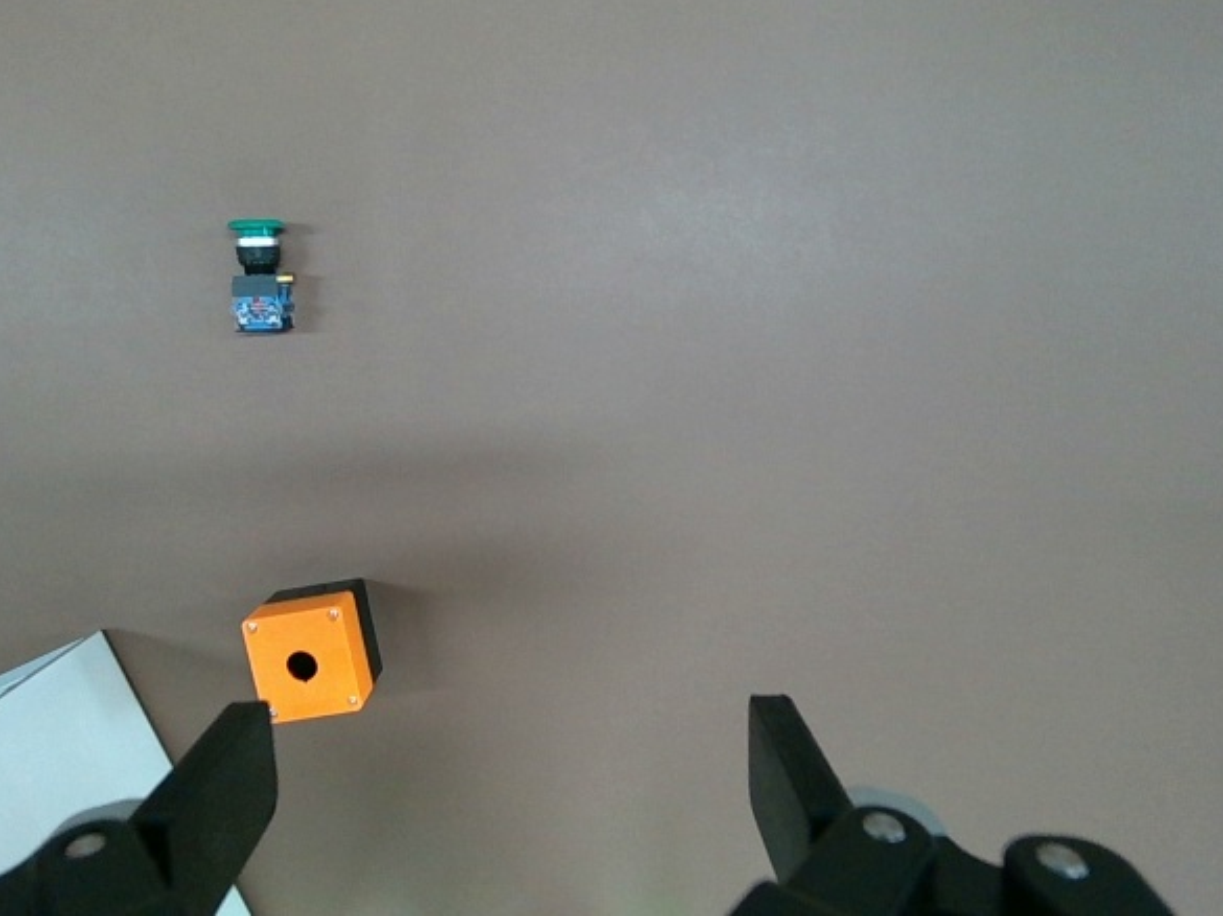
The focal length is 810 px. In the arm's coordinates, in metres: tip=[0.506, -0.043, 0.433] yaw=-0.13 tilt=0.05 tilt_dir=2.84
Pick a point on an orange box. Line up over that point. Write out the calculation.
Orange box: at (312, 645)
Spot straight below the gripper: (572, 432)
Gap right in the picture ≈ -0.180 m
Gap up in the picture ≈ -0.141 m
Picture right, in the arm's axes = (cos(yaw), sin(yaw)) = (cos(-0.13), sin(-0.13)) = (0.992, -0.130)
Picture up, in the arm's axes = (-sin(yaw), cos(yaw)) = (0.130, 0.992)
Move = gap right × picture right + gap up × picture up = -0.180 × (0.992, -0.130) + (-0.141) × (0.130, 0.992) = (-0.197, -0.116) m
New position = tip + move = (0.506, -0.043) + (-0.197, -0.116) = (0.309, -0.159) m
Length of the move = √((-0.197)² + (-0.116)²) = 0.229 m
Lined up before the move (within 0.02 m)? 0.229 ≥ 0.02, so no
